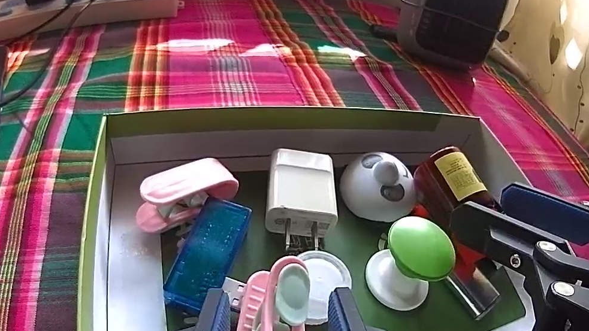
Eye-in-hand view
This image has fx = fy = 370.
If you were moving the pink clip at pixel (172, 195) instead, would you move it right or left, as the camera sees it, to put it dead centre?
right

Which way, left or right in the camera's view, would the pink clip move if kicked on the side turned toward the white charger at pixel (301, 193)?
left

